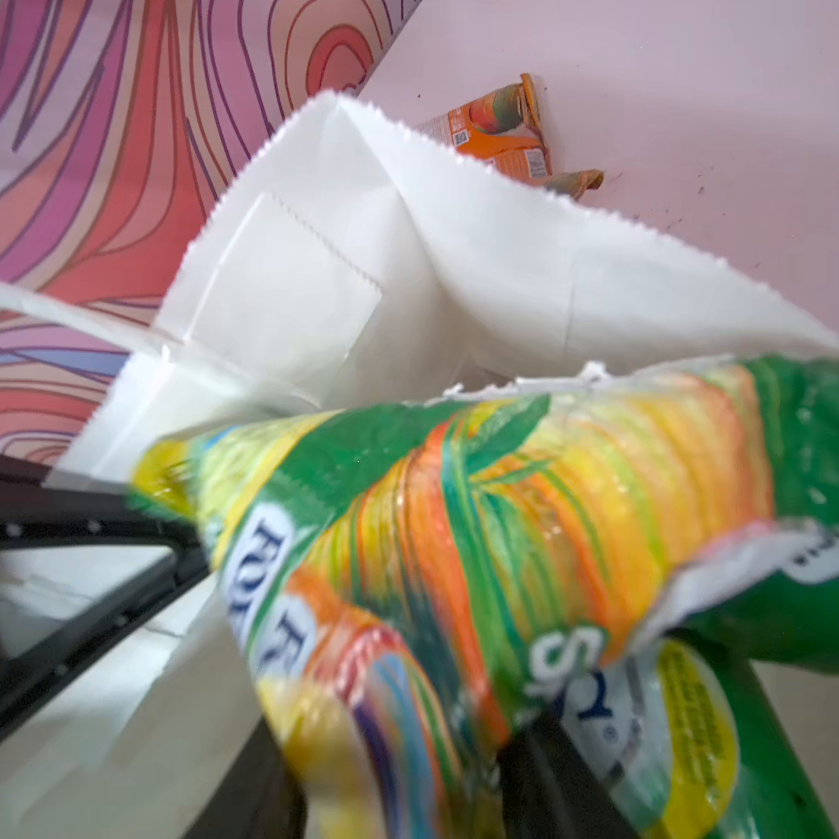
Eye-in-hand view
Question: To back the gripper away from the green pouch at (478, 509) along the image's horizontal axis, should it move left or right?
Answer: left

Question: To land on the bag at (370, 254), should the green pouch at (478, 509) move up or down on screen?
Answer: up

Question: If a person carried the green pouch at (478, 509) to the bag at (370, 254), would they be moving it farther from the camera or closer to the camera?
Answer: farther

